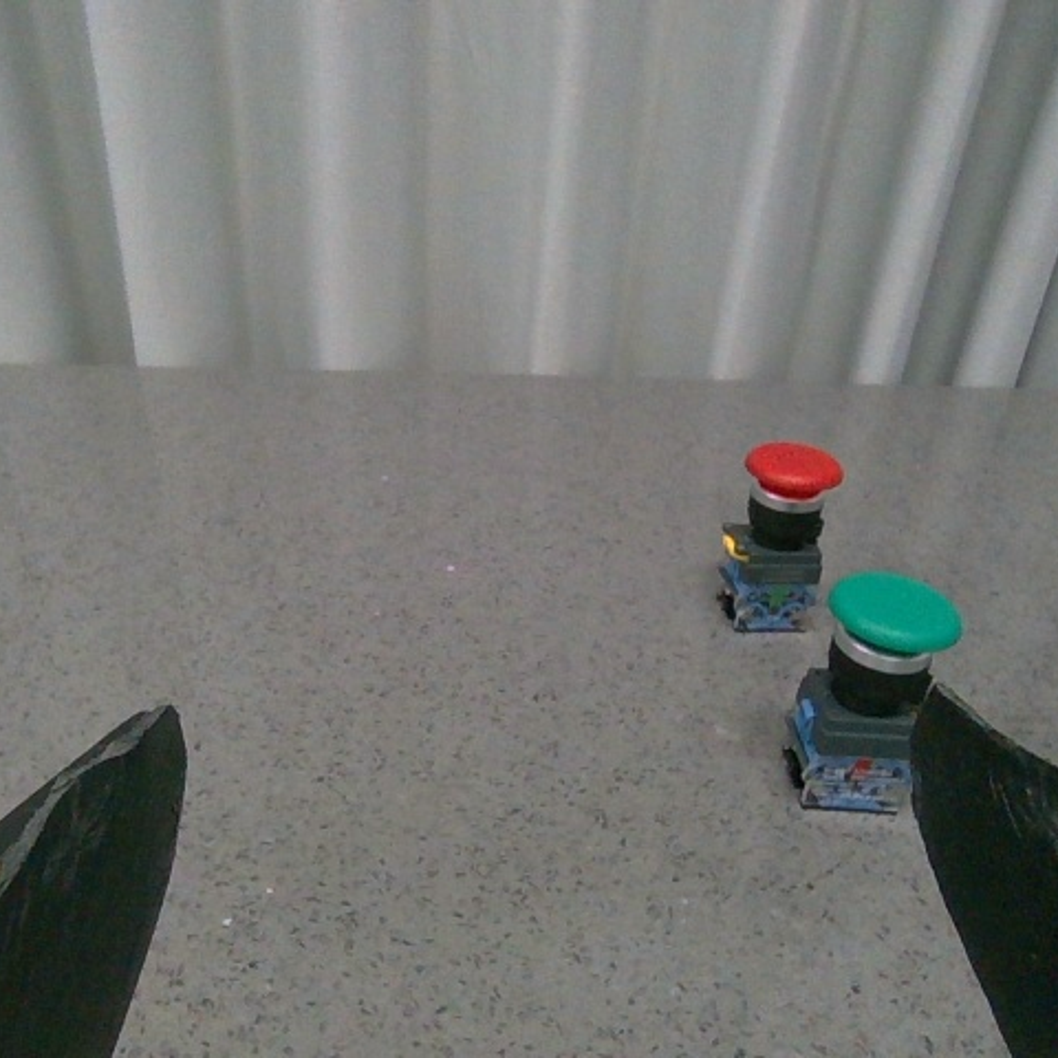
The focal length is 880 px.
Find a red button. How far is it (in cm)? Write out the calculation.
Pixel: (792, 472)
Edge pixels: (748, 470), (843, 470)
Size in the image = 843 - 748 = 95 px
Real size ≈ 3.6 cm
Depth = focal length · real size / size in the image = 880 · 3.6 / 95 = 33.3 cm
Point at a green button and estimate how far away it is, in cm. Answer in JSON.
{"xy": [900, 616], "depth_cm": 25.4}
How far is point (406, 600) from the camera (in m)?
0.391
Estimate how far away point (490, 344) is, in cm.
66.3
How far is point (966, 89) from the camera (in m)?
0.563
